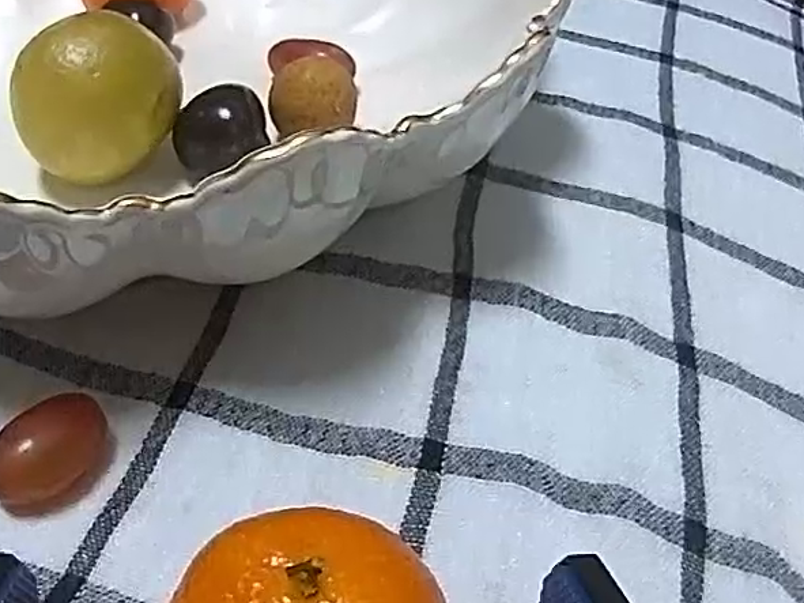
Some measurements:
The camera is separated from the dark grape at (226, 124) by 0.220 m.
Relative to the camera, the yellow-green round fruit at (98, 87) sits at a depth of 0.205 m.
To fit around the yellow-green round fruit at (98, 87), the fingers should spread 0.046 m.
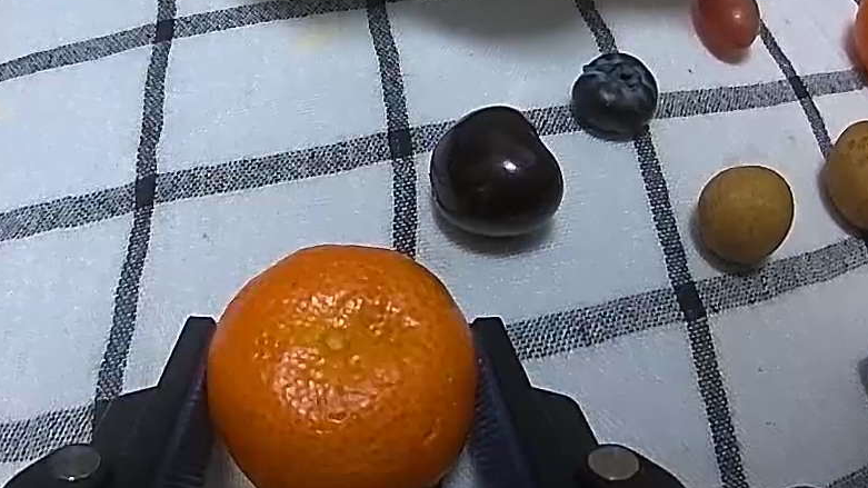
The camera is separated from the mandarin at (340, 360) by 0.093 m.
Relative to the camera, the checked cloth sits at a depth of 0.171 m.
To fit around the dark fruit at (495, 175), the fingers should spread 0.025 m.
